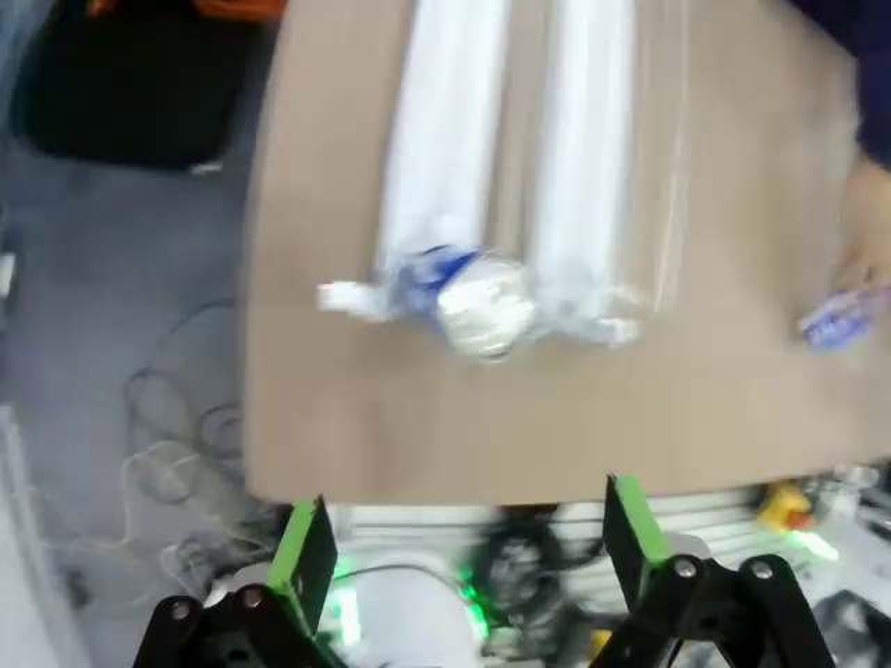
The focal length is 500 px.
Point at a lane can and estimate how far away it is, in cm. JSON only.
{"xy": [474, 295], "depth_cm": 22.3}
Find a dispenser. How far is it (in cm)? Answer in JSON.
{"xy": [443, 125], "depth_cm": 33.1}
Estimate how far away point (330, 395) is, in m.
0.357
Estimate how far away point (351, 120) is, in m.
0.318
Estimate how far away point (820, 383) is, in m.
0.513
